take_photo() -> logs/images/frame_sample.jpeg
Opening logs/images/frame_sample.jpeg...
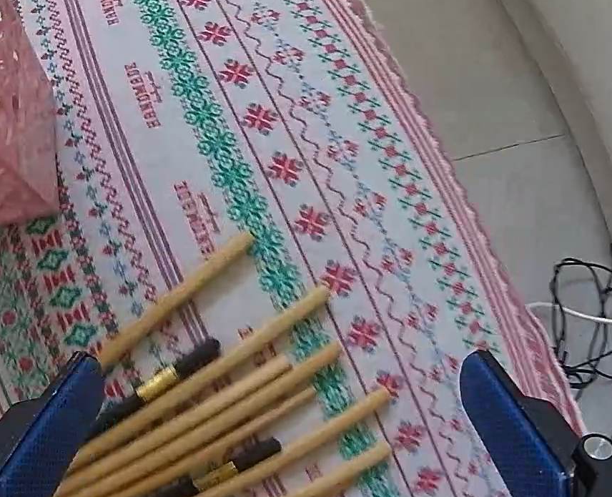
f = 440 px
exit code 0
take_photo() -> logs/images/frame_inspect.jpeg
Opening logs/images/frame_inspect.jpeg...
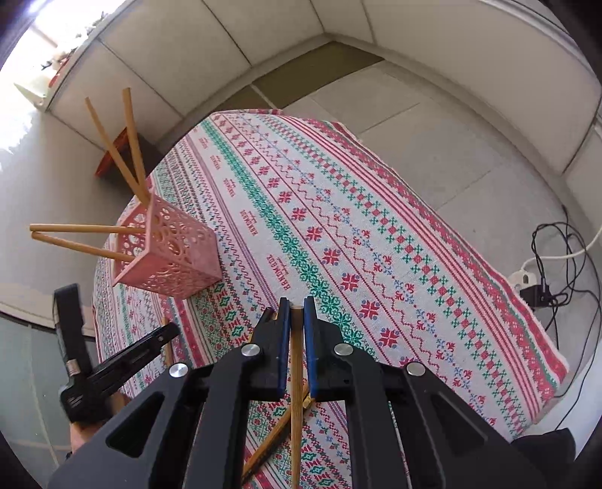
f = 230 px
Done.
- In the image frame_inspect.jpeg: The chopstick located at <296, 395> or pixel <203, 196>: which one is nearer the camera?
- the chopstick located at <296, 395>
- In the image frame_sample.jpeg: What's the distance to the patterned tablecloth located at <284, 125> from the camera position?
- around 0.214 m
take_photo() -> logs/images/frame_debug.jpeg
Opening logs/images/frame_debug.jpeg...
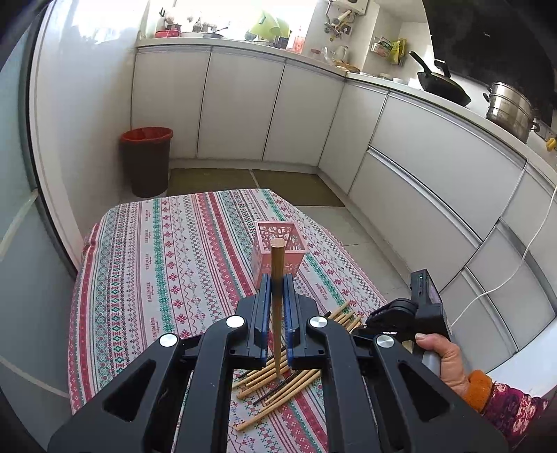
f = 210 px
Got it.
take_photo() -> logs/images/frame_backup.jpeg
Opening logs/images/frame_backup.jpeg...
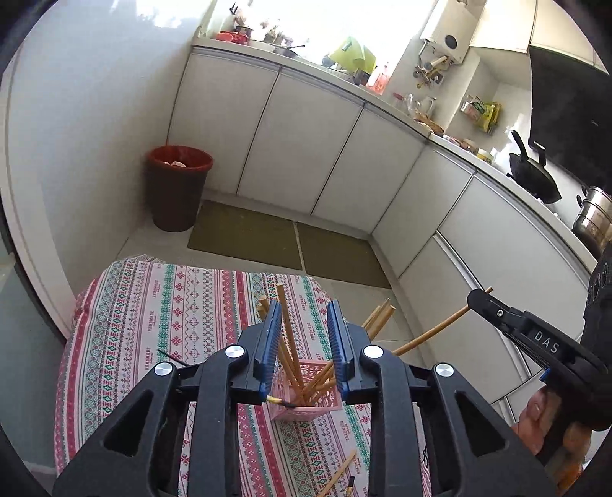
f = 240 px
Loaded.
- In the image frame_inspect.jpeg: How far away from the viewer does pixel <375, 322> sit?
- around 0.172 m
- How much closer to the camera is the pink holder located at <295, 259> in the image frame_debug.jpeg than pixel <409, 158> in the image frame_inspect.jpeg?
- 0.137 m
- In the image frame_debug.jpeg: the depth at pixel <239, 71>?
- around 0.883 m
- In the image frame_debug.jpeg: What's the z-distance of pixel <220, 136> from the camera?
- around 1.109 m
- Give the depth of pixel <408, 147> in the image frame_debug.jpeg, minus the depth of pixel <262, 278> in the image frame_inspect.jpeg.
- 0.535 m
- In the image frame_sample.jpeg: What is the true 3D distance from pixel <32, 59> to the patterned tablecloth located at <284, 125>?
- around 0.126 m
